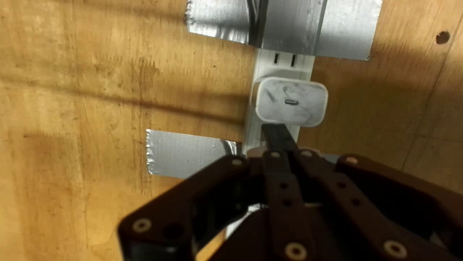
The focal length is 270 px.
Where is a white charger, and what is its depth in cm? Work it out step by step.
Pixel: (307, 112)
Edges: (286, 124), (292, 79)
Apparent span = √((292 - 286)² + (124 - 79)²) = 45 px
Physical span ≈ 2.8 cm
Distance from the camera = focal length × physical span / apparent span = 270 × 2.8 / 45 = 16.8 cm
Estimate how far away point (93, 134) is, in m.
0.258
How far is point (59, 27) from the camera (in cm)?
22.8
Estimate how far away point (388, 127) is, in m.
0.235
